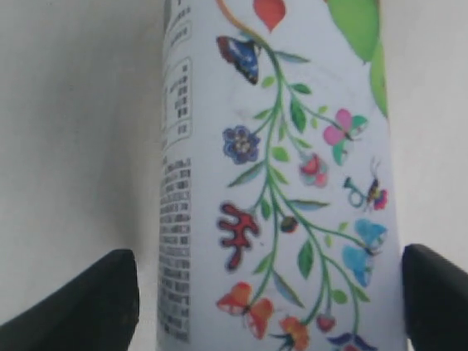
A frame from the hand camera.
### From the wrist camera view, how far is the bottle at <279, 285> from the fingertips, in m? Digits only.
0.034

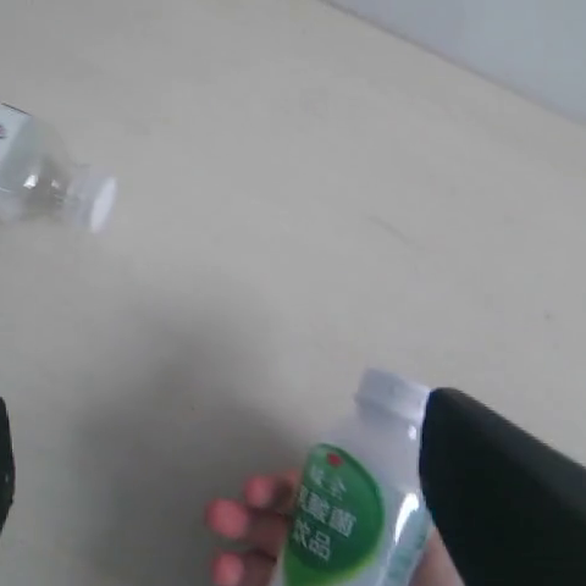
### From the wrist camera view, how far is the white cap at <90, 198> from the fingertips, in m? Digits only.
0.256

